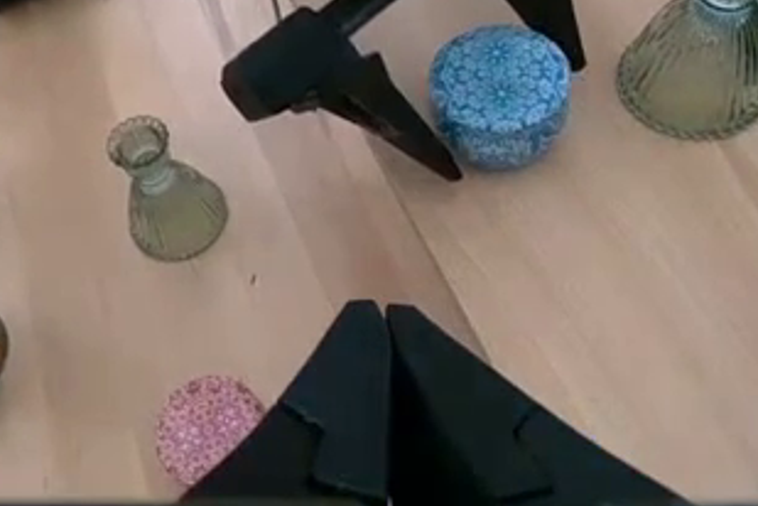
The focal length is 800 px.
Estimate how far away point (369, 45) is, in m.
0.42
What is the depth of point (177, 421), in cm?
43.9
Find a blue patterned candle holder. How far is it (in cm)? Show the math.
Pixel: (499, 70)
Opposite edges: (500, 25), (500, 168)
Span in pixels = 168 − 25 = 143 px
Real span ≈ 6.6 cm
Distance = focal length × real span ÷ span in pixels = 800 × 6.6 ÷ 143 = 36.9 cm
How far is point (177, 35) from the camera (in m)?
0.66
